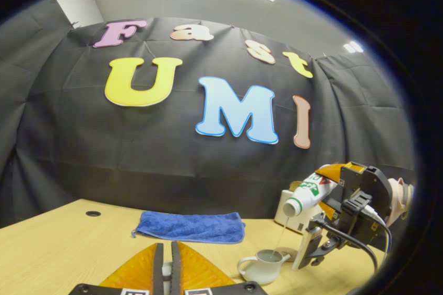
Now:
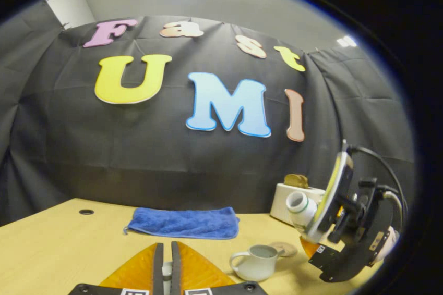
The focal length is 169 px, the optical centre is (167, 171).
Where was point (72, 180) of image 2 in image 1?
[79, 181]
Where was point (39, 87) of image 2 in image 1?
[48, 86]
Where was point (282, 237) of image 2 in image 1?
[286, 242]
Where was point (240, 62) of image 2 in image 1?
[249, 67]
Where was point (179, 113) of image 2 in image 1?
[188, 118]
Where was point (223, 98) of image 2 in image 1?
[233, 103]
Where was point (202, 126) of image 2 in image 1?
[211, 131]
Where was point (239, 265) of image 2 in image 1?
[246, 269]
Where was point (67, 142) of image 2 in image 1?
[75, 143]
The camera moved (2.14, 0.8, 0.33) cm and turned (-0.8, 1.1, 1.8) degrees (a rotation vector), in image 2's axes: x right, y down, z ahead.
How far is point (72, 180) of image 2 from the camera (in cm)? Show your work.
In image 1: (79, 181)
Lens distortion: too large to triangulate
Estimated depth ≈ 68.8 cm
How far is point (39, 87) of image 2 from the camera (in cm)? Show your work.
In image 1: (48, 86)
Lens distortion: too large to triangulate
Estimated depth ≈ 56.8 cm
